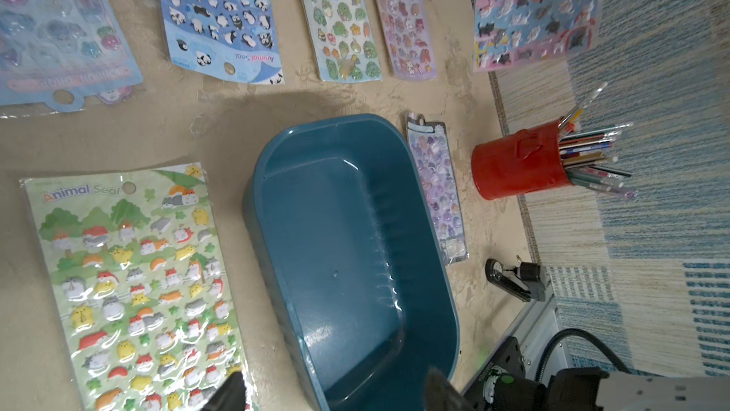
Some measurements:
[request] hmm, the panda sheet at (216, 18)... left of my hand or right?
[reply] left
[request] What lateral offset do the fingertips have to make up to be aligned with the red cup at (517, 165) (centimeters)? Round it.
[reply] 26 centimeters to the right
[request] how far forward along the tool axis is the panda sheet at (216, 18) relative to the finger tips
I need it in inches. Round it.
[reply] 9 inches
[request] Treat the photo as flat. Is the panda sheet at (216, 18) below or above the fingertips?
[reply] above
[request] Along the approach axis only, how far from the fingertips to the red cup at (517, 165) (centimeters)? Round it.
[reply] 33 centimeters
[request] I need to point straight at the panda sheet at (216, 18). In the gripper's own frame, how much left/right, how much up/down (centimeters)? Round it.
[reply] 10 centimeters to the left and 13 centimeters up
